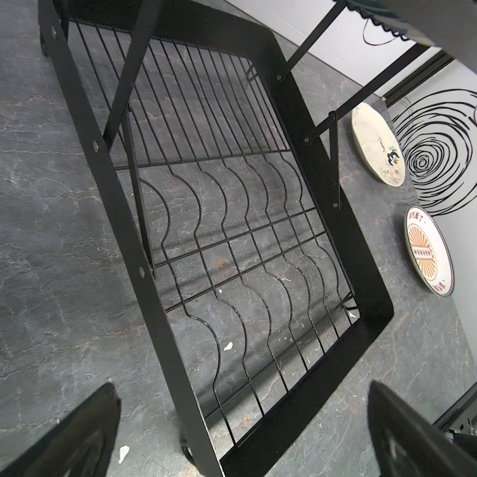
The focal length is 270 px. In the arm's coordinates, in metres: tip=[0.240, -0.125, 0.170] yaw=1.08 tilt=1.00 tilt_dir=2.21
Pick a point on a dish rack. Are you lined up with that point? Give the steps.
Dish rack: pixel (259, 287)
Going straight down, the gripper lands at: (130, 377)
Gap right in the image: about 0.131 m
Gap up in the image: about 0.087 m
Image right, in the arm's axes = (cos(yaw), sin(yaw)) = (cos(1.08), sin(1.08)) = (0.471, 0.882)
Image up, in the arm's axes = (-sin(yaw), cos(yaw)) = (-0.882, 0.471)
Move = gap right * image right + gap up * image up = 0.131 * (0.471, 0.882) + 0.087 * (-0.882, 0.471) = (-0.015, 0.157) m
Target = tip + move = (0.240, -0.125) + (-0.015, 0.157) = (0.225, 0.032) m
Distance to move = sqrt((-0.015)^2 + 0.157^2) = 0.158 m
Lined up (within 0.02 m)? 0.158 >= 0.02, so no
